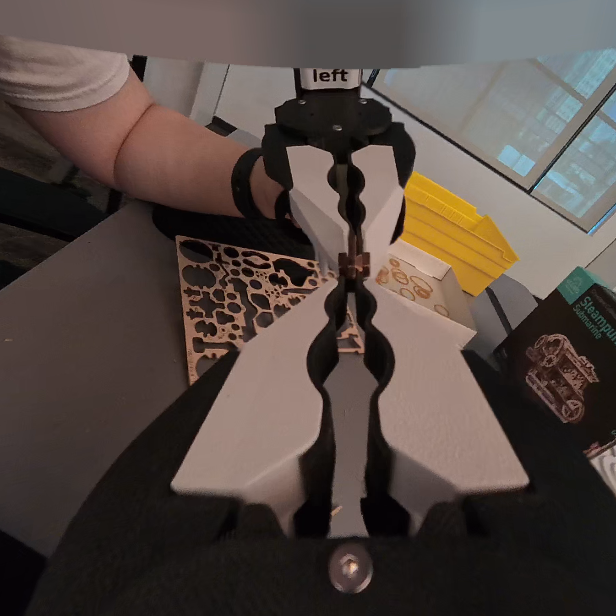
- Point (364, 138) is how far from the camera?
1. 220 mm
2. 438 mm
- 1
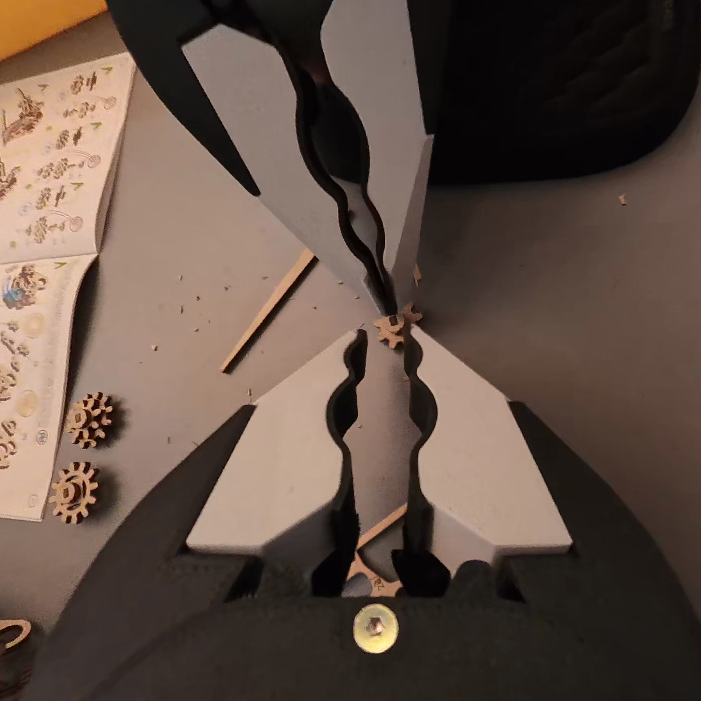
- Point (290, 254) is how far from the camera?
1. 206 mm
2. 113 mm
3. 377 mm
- 1
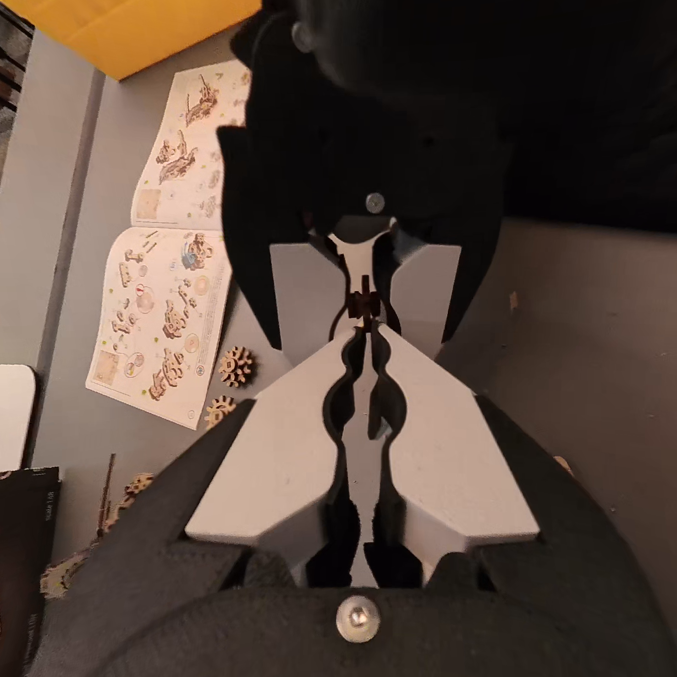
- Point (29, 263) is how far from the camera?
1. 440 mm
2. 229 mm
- 1
